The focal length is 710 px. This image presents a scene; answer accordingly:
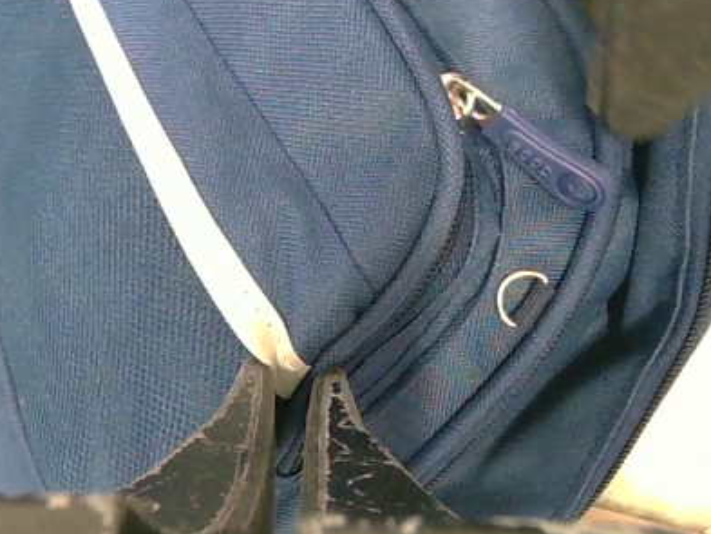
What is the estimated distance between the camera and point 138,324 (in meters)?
0.160

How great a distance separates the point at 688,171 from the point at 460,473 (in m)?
0.093

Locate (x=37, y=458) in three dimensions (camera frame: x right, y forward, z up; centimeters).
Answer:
(-8.2, 17.6, -4.9)

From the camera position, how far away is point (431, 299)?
15.2 cm

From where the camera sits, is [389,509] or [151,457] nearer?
[389,509]

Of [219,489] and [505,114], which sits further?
[505,114]

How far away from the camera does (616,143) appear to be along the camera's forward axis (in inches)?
6.51

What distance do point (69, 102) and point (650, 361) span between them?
6.35 inches

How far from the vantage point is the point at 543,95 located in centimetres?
16.5

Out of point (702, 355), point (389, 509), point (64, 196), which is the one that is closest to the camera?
point (389, 509)

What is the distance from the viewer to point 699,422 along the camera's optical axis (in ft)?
0.887

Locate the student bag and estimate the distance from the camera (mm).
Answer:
[210,131], 150 mm

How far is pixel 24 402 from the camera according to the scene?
181 mm

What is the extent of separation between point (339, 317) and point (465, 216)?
3.6 cm

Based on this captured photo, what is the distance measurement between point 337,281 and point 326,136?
3.0 centimetres

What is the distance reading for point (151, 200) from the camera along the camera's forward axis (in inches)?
6.27

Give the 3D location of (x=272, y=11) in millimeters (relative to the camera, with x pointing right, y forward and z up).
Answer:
(-18, 152, 54)

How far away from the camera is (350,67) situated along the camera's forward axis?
0.145m
